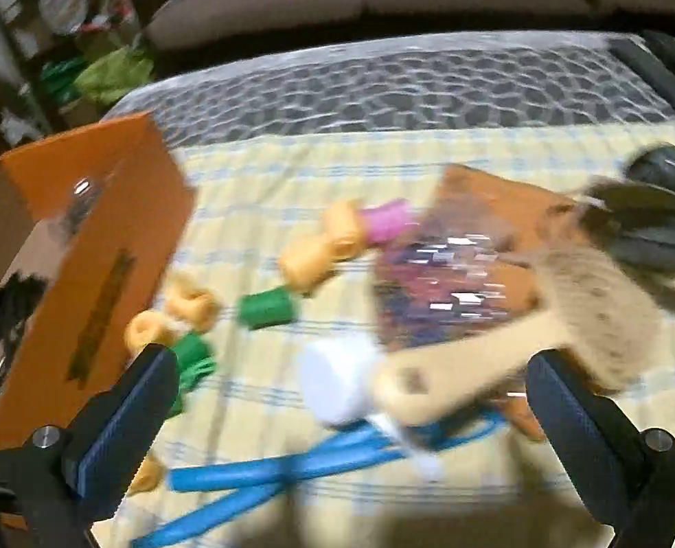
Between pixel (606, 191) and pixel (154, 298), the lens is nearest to pixel (606, 191).
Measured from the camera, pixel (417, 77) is 40.5 cm away.
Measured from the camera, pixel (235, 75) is 50.2 cm away.
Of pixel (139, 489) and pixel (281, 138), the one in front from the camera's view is pixel (139, 489).
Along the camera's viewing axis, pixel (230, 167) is 36.5 cm out.
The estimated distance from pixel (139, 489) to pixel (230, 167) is 27.6 cm.
